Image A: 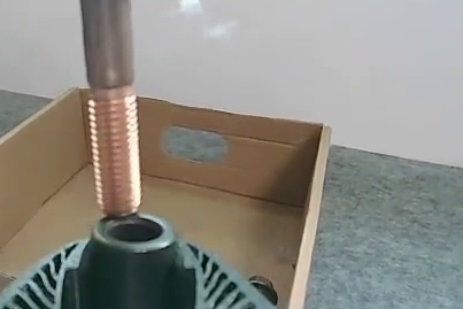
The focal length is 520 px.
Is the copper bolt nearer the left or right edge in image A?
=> Left
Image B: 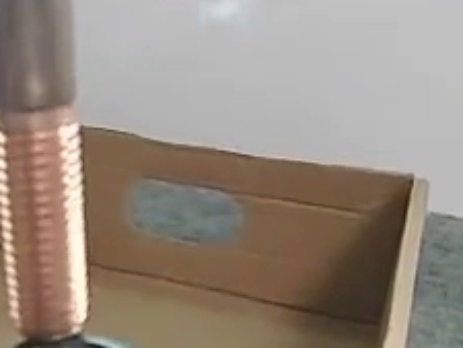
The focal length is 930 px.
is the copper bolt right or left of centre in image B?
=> Left
